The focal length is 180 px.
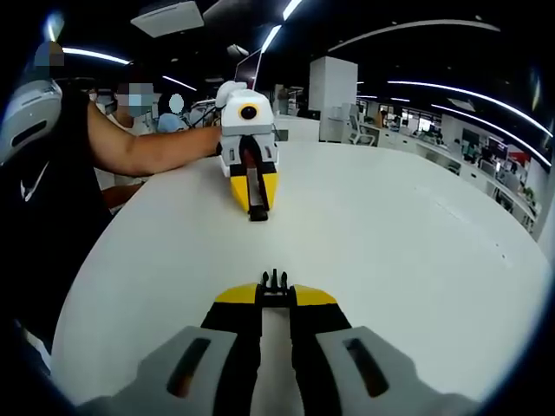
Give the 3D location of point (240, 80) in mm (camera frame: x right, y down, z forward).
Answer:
(-192, -681, 794)

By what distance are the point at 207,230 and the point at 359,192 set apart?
24.5 cm

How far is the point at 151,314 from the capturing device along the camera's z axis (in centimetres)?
10.0

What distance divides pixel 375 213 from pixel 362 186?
9.6 centimetres

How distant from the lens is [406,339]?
3.29 inches

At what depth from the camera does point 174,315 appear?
0.343 ft

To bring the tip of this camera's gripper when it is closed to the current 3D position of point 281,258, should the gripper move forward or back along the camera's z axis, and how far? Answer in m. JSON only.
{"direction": "forward", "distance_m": 0.038}

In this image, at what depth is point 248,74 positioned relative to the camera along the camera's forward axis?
71.5cm

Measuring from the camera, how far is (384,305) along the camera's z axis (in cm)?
11.5

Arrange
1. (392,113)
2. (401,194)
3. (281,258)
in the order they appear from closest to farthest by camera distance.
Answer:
(281,258)
(401,194)
(392,113)

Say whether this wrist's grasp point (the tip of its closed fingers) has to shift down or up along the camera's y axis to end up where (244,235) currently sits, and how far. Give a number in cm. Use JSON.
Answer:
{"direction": "up", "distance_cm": 2.6}

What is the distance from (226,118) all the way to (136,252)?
20.2 cm

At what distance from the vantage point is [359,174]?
1.238 feet

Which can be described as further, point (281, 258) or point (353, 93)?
point (353, 93)

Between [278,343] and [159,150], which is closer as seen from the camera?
[278,343]

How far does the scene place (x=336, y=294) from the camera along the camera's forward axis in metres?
0.130

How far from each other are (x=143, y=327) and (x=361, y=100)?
6970mm

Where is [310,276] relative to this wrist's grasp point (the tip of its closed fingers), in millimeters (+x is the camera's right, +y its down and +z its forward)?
(17, 2, 20)

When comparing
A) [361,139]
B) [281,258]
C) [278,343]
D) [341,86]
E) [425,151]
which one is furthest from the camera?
[341,86]

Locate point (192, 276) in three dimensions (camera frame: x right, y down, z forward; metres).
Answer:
(-0.074, 0.059, 0.141)

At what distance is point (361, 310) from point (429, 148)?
267.0 cm

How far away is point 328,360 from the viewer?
44mm

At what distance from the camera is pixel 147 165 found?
0.324 metres

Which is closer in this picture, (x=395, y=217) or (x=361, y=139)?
(x=395, y=217)

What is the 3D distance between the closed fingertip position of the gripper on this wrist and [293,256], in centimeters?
4.3

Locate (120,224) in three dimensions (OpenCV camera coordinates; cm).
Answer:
(-22.6, 2.4, 19.4)

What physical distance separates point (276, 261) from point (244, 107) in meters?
0.195
